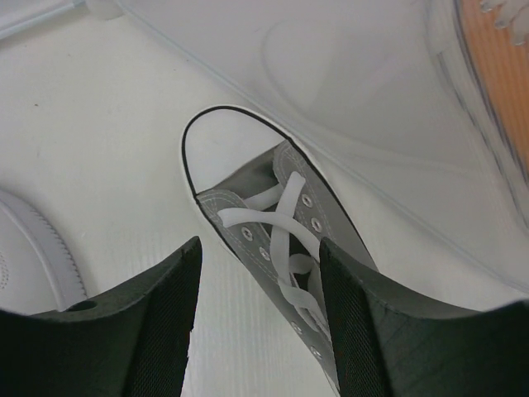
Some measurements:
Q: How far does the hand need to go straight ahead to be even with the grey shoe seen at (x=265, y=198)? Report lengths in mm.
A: 49 mm.
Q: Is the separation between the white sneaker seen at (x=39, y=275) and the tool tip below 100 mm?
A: No.
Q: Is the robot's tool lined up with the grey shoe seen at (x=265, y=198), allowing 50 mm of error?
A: Yes.
